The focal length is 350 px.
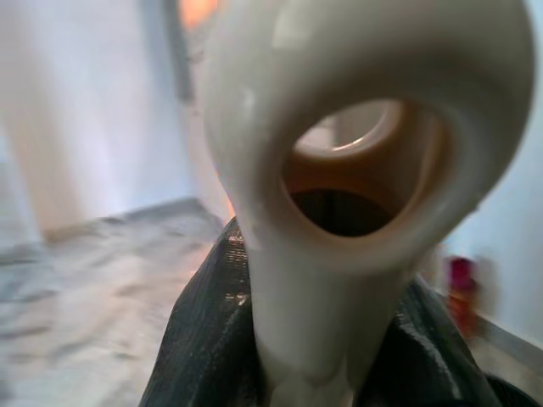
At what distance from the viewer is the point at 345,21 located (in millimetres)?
48

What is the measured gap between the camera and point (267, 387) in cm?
6.0

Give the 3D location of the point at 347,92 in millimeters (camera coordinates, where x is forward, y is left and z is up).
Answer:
(51, -11, 16)

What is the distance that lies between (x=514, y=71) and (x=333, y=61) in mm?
27

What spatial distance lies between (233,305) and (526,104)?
0.185 feet

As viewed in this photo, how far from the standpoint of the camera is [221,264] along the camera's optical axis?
0.207 feet

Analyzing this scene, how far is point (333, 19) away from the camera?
4.8cm

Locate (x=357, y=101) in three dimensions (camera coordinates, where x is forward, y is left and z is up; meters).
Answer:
(0.053, -0.013, 0.016)

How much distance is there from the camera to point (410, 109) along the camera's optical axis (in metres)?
0.064

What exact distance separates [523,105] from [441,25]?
1.9 centimetres

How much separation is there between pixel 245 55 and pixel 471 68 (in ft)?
0.107

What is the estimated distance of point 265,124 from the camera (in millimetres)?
53

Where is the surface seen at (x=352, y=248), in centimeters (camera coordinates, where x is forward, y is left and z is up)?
(5.6, -1.3, -0.7)

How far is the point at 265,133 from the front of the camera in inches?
2.11

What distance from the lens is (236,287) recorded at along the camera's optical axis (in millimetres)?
58

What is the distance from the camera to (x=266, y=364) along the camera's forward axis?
2.28 inches

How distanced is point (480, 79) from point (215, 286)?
0.052 meters
